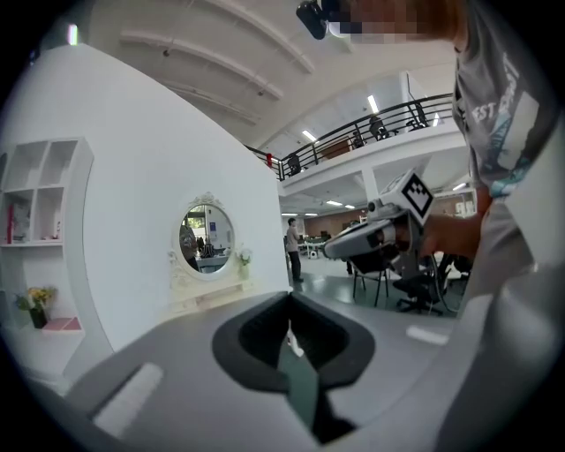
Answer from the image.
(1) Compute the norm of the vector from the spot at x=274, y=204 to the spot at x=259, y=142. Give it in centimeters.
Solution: Roughly 486 cm in a straight line.
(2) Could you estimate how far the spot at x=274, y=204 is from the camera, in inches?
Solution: 67 in from the camera.
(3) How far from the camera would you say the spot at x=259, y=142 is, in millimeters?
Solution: The depth is 5147 mm.
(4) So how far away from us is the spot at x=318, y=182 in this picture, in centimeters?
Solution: The spot at x=318, y=182 sits about 360 cm away.
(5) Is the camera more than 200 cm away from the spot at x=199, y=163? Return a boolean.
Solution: False
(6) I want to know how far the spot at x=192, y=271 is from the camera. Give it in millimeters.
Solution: Somewhere near 866 mm.
